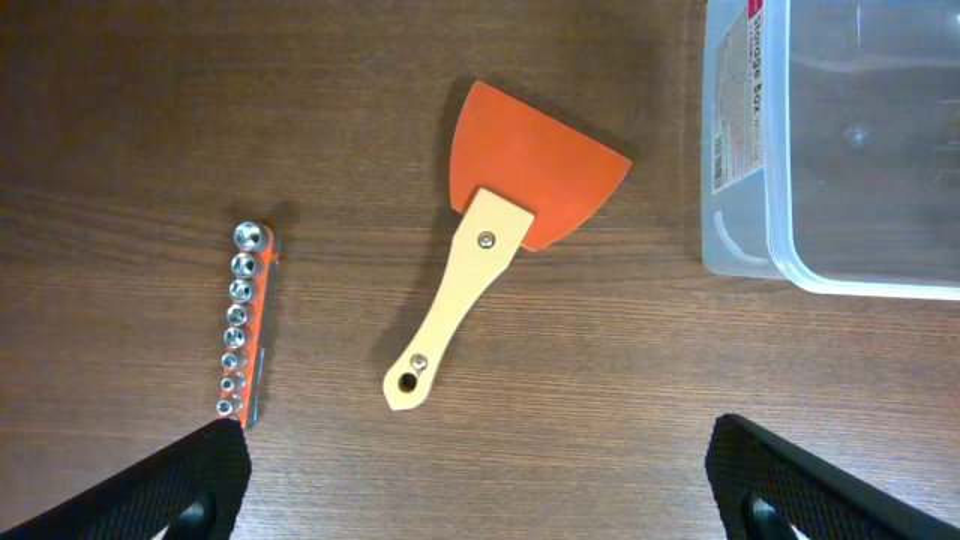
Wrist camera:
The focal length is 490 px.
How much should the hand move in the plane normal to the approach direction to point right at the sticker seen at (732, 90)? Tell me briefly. It's 11.8 centimeters right and 4.8 centimeters up.
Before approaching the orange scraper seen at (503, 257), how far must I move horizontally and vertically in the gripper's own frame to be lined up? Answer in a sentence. It's 1.2 centimeters right and 3.7 centimeters down in the gripper's frame.
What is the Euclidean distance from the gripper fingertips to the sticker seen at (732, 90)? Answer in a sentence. The distance from the fingertips to the sticker seen at (732, 90) is 21.2 centimeters.
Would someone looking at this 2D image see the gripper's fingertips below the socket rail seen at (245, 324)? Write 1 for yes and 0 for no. 1.
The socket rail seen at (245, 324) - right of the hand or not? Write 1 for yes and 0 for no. 0
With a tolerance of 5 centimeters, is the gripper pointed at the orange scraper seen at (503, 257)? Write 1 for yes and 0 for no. 1
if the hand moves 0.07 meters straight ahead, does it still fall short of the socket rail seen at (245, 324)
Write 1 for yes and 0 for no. 1
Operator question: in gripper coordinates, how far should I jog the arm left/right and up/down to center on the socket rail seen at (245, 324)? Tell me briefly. Shift 13.1 centimeters left and 7.3 centimeters down.
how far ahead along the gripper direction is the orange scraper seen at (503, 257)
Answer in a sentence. Projected onto the approach axis, the distance from the fingertips to the orange scraper seen at (503, 257) comes to 17.0 centimeters.
